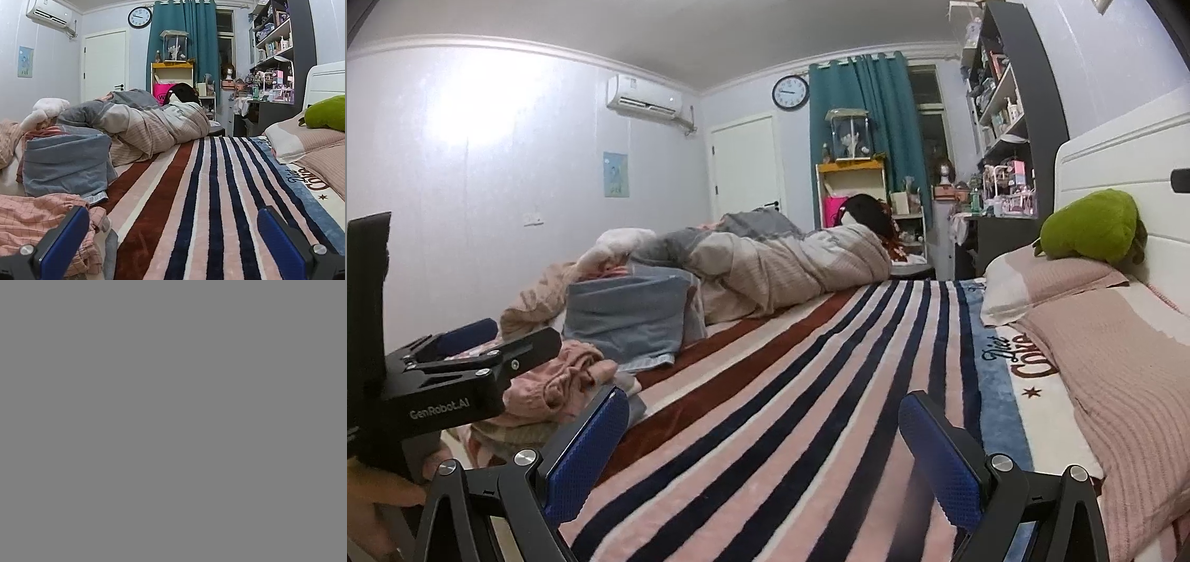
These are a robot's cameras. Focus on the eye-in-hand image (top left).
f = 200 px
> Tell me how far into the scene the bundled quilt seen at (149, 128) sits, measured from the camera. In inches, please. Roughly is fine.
35 inches
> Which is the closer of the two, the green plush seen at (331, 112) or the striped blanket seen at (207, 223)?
the striped blanket
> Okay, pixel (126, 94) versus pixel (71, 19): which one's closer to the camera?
pixel (126, 94)
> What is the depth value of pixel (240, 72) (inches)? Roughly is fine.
117 inches
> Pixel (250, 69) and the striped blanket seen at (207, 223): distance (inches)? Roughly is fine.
118 inches
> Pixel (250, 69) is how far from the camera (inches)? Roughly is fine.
113 inches
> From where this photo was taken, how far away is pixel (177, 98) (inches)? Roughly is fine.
84 inches
